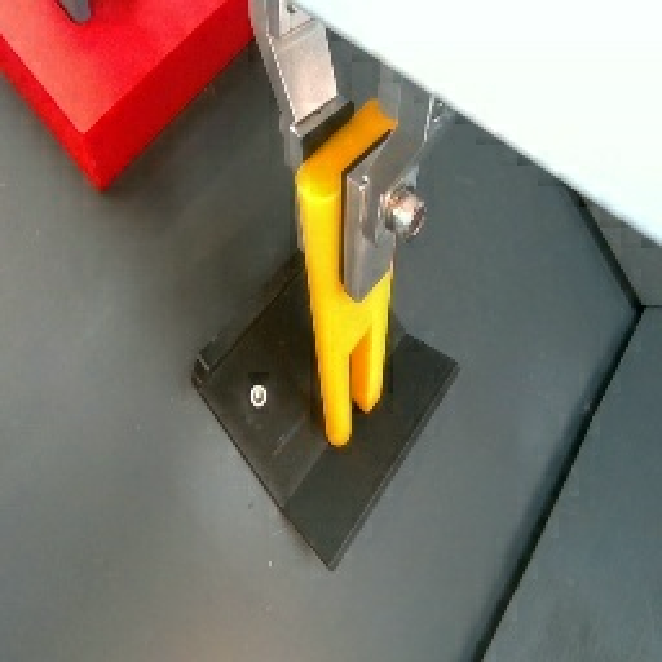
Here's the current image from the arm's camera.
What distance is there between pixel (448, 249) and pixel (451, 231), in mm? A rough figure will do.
Around 12 mm.

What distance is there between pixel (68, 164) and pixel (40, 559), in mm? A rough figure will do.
Around 157 mm.

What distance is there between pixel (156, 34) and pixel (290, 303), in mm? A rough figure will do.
Around 128 mm.

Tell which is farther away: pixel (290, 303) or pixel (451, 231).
Pixel (451, 231).

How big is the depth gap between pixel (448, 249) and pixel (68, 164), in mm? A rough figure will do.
Around 84 mm.

